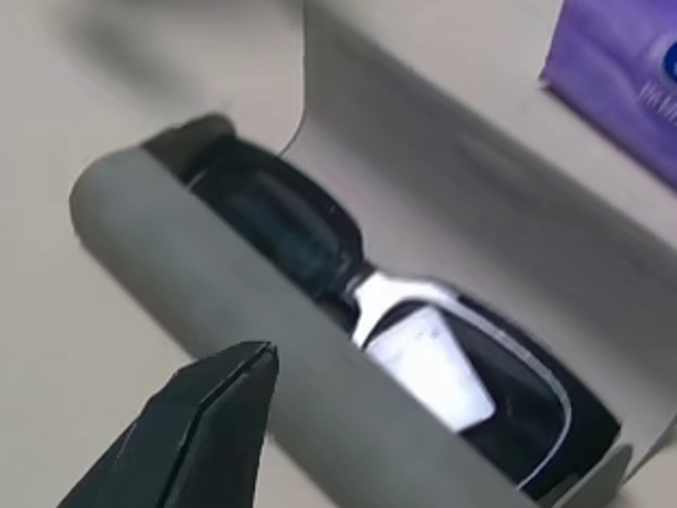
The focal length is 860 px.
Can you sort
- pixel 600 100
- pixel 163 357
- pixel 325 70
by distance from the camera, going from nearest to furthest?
pixel 163 357 → pixel 325 70 → pixel 600 100

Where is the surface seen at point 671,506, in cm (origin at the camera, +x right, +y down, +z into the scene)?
(8.2, 6.3, 20.2)

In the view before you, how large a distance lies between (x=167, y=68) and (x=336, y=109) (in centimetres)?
7.7

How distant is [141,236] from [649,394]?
140 millimetres

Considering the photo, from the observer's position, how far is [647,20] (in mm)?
289

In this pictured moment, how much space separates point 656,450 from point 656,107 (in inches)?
5.28

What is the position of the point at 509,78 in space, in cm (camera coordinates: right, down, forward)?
(6.9, -7.0, 34.1)

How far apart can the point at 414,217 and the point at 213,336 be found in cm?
8.0

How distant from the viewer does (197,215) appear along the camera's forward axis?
0.218 meters

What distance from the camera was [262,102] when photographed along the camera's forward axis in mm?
304

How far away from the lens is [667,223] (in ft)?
0.940

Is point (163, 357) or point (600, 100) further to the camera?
point (600, 100)

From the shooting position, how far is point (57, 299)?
8.82 inches

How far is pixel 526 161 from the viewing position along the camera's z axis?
0.719ft

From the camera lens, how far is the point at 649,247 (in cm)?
20.0

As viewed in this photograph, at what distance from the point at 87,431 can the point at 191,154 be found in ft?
0.276

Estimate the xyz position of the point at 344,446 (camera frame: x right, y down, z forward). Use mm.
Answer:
(2, 42, 186)

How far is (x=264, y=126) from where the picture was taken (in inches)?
11.59

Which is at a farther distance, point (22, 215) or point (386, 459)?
point (22, 215)

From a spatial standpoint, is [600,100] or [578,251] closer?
[578,251]

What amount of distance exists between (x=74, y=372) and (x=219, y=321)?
37 millimetres

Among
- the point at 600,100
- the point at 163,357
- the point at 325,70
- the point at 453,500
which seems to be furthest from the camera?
the point at 600,100

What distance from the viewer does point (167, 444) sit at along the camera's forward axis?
0.094 metres
